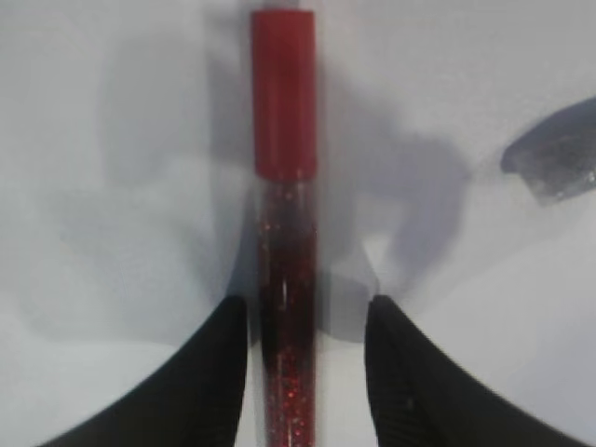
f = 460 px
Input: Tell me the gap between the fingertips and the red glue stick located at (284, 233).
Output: 30 millimetres
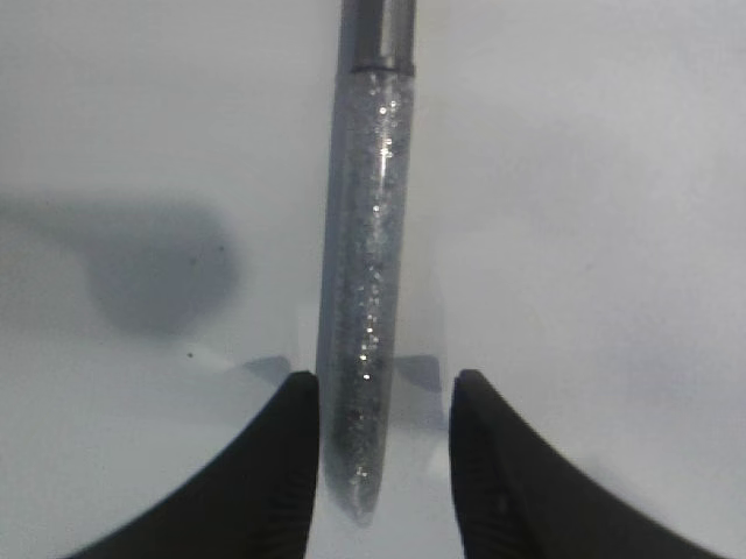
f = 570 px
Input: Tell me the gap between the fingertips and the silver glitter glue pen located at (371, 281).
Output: 28 millimetres
